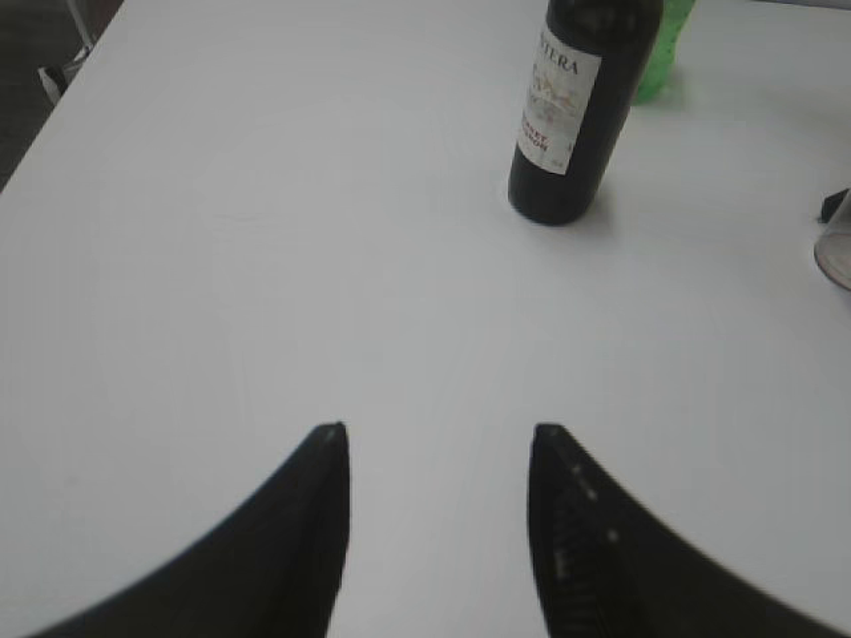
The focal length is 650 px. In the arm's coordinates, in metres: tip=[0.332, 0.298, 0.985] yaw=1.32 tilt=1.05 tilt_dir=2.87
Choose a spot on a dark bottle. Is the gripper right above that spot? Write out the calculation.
Dark bottle: pixel (595, 47)
Spot straight below the gripper: below the image
Offset right in the image ~ 0.085 m
Offset up in the image ~ 0.258 m
Image right, in the arm's axes = (cos(yaw), sin(yaw)) = (cos(1.32), sin(1.32)) = (0.248, 0.969)
Image up, in the arm's axes = (-sin(yaw), cos(yaw)) = (-0.969, 0.248)
Move = offset right * image right + offset up * image up = 0.085 * (0.248, 0.969) + 0.258 * (-0.969, 0.248) = (-0.229, 0.146) m
New position = tip + move = (0.332, 0.298) + (-0.229, 0.146) = (0.103, 0.444) m
Length of the move = sqrt((-0.229)**2 + 0.146**2) = 0.272 m
Lined up (within 0.02 m)? 0.272 >= 0.02, so no
